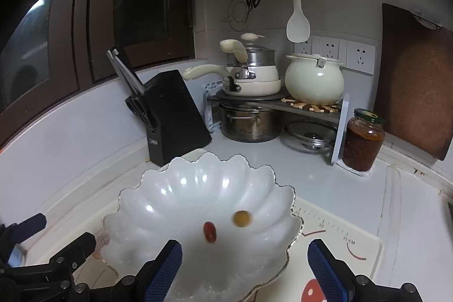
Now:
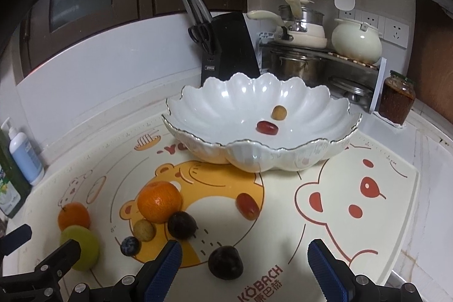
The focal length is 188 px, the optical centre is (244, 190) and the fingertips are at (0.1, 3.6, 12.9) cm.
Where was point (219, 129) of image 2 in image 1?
[163, 234]
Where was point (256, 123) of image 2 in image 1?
[202, 224]
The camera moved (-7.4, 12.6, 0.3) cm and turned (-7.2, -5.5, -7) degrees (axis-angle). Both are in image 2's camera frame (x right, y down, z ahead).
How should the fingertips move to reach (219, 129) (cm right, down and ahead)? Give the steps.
In image 1: (163, 234)
Lens distortion: too large to triangulate
Depth ~ 29.5 cm
Right of the camera ~ -4.2 cm
Down from the camera ~ -9.9 cm
From the fingertips = (right, down, depth) - fingertips = (-4.2, -9.9, 29.5) - (0.1, 3.6, 12.9) = (-4.3, -13.5, 16.6) cm
Between the fingers? no
